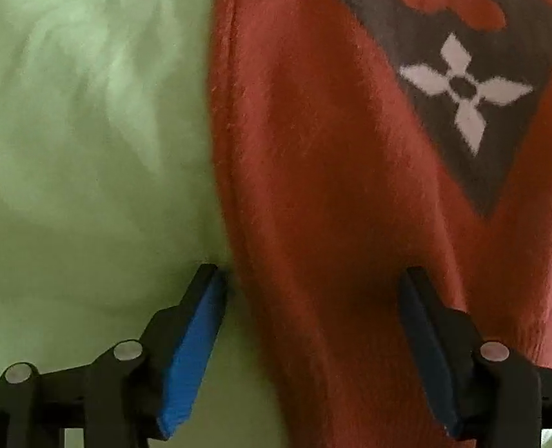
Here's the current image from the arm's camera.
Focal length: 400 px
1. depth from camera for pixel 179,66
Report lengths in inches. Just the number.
5.5
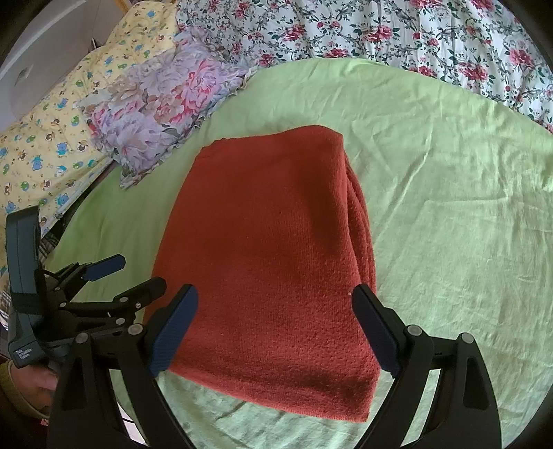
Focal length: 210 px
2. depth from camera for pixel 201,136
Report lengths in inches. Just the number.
14.7
